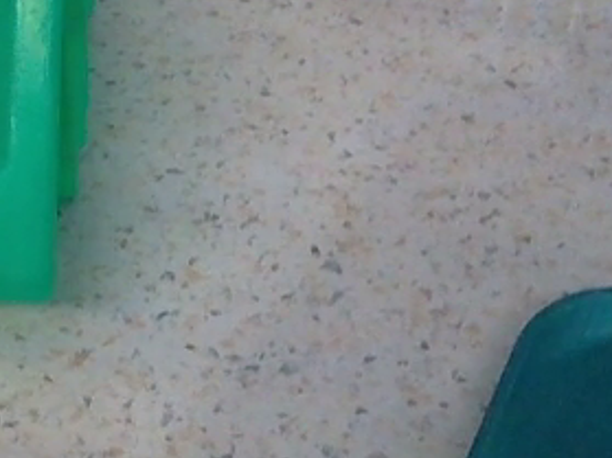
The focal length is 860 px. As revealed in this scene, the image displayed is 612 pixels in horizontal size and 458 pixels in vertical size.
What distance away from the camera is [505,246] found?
0.243 metres

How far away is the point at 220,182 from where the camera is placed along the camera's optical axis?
24.6 cm

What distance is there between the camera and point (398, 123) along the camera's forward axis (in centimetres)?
27.5

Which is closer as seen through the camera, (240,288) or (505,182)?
(240,288)

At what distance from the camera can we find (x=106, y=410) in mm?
189

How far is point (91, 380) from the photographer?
19.4 cm

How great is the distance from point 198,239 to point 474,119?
0.338 feet

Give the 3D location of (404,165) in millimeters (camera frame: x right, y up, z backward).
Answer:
(28, 18, -261)

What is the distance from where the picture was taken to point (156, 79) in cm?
27.5

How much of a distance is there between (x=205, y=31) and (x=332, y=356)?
0.454ft

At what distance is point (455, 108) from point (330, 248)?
7.8cm

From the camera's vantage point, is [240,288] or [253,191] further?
[253,191]

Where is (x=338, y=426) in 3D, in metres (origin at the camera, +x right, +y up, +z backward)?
(0.007, -0.045, -0.196)

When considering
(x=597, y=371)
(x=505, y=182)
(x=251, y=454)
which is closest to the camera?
(x=251, y=454)

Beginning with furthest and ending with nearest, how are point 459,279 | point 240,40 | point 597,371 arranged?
point 240,40 > point 459,279 > point 597,371

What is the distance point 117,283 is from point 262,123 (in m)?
0.077

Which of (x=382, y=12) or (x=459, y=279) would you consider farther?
(x=382, y=12)

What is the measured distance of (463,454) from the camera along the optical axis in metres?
0.195

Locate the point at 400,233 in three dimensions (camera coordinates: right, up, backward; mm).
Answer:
(25, -1, -241)

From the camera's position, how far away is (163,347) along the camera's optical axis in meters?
0.203

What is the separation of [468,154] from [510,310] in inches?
2.37

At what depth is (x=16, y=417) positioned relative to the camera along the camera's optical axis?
0.184 metres

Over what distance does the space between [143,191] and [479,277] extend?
0.308 ft
